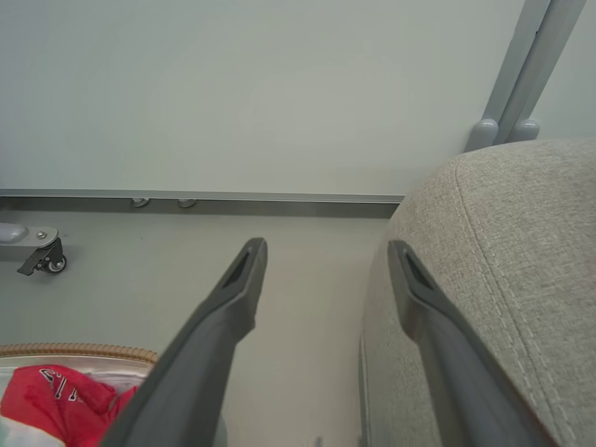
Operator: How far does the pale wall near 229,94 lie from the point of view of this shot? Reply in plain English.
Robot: 45.8 cm or so.
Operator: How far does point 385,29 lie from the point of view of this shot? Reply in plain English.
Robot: 38.1 cm or so.
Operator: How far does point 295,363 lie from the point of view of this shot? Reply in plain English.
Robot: 43.4 cm or so.
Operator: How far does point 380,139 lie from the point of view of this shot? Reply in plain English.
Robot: 49.0 cm or so.
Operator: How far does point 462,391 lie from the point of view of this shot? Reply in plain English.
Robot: 5.9 cm or so.
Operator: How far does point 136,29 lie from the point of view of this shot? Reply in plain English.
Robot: 40.5 cm or so.
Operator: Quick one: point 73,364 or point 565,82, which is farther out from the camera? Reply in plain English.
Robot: Point 565,82 is further.
